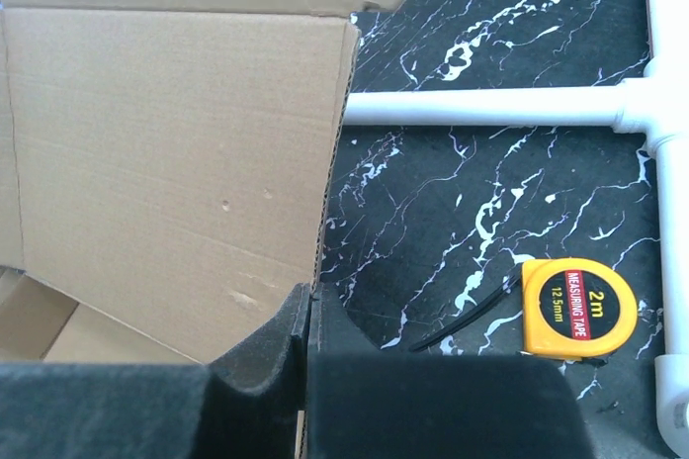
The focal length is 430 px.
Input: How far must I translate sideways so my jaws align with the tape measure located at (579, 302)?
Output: Right 14.4 cm
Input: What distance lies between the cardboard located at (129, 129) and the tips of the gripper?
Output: 12.9 cm
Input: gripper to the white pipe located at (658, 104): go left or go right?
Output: Right
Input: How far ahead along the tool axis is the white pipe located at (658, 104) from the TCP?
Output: 14.6 cm
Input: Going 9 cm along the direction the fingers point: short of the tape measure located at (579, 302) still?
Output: No
